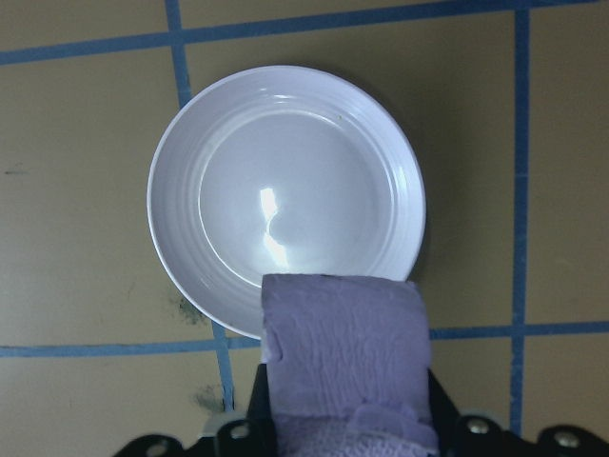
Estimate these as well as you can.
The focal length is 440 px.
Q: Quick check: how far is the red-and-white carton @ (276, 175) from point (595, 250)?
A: I can't answer that: there isn't a red-and-white carton in the photo.
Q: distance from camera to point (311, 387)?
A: About 0.137 m from the camera.
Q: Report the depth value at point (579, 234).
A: Somewhere near 0.328 m.
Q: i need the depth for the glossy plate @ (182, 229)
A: It's roughly 0.336 m from the lens.
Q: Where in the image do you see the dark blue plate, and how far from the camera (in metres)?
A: I can't find the dark blue plate in this picture.
